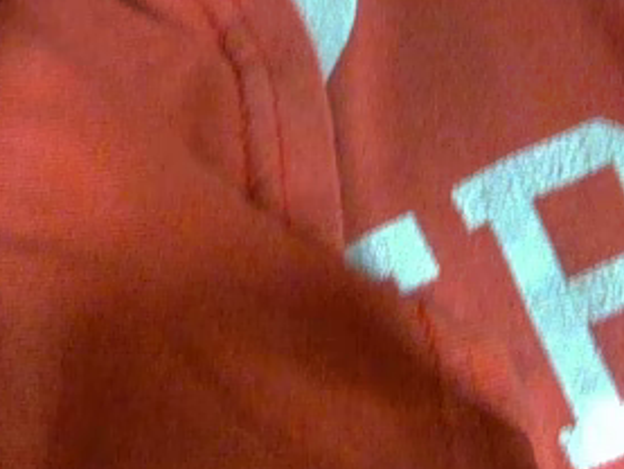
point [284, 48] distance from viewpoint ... 5.0 inches
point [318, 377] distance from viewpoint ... 4.5 inches
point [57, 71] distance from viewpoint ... 4.8 inches
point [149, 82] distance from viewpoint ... 4.9 inches
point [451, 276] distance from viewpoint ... 4.7 inches
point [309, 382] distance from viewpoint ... 4.5 inches
